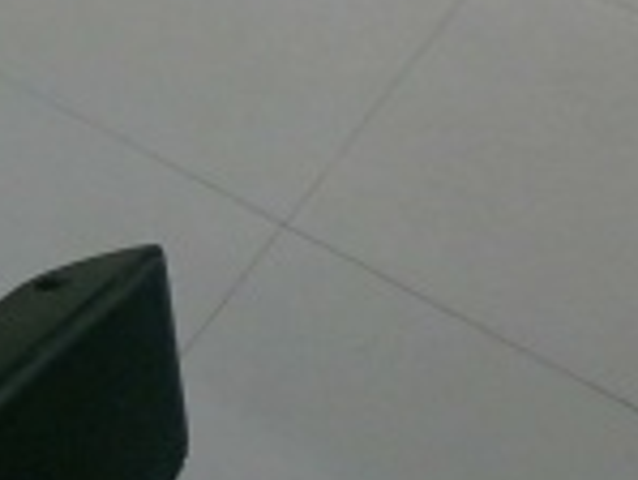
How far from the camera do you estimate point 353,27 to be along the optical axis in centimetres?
24.0

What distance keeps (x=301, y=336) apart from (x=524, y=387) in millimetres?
48

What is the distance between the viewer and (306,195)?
0.720ft

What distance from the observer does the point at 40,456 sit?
7.3 cm

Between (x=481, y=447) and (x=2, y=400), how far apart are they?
0.128m

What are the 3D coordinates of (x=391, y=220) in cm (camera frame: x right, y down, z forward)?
(1.7, -0.4, 21.1)

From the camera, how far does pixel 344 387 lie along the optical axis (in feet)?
0.642

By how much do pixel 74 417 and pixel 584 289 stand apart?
0.137 metres

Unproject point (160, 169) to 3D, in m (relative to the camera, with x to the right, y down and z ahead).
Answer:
(-0.035, -0.017, 0.232)

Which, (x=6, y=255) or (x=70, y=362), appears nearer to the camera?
(x=70, y=362)

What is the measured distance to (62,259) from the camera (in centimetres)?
22.5

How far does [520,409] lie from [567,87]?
0.263 ft

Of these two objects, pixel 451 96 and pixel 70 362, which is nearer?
pixel 70 362

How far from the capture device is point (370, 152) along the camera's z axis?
221 millimetres

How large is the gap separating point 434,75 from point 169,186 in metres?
0.067

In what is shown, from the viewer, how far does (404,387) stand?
0.193m

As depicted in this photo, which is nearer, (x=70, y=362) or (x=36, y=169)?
(x=70, y=362)

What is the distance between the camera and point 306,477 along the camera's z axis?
18.9 cm

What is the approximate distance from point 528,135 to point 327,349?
68 mm

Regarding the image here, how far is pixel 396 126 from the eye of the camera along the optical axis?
22.3cm

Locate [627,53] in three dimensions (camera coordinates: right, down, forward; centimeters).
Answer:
(7.5, -4.6, 21.8)
